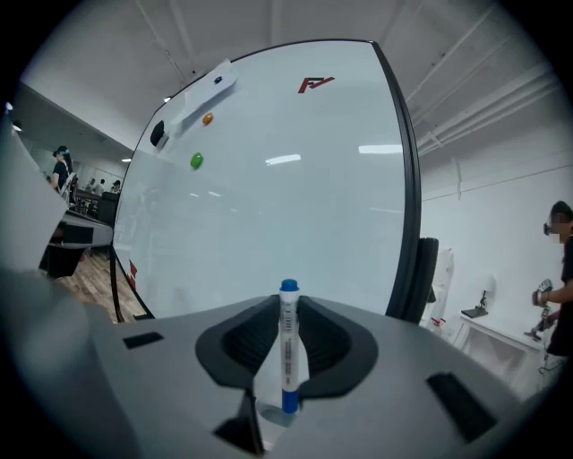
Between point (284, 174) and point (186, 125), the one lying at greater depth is point (186, 125).
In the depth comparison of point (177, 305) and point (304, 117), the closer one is point (304, 117).
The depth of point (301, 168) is 15.7 centimeters.
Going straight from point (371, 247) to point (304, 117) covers 19.6 centimeters.
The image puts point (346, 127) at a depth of 14.7 centimeters.
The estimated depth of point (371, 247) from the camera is 12.7 centimeters.
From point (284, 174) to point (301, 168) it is 2.2 centimeters.
